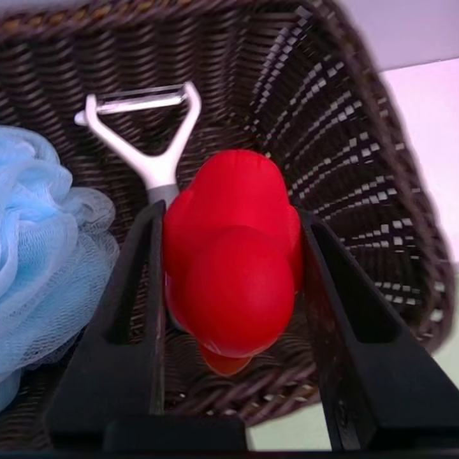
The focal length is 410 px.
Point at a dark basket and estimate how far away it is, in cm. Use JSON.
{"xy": [7, 69], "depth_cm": 20.3}
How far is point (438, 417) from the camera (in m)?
0.06
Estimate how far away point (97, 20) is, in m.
0.19
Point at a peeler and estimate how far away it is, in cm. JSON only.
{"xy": [154, 167], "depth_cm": 23.1}
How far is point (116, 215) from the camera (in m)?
0.27
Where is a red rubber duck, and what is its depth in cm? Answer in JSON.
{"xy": [234, 262], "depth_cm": 9.1}
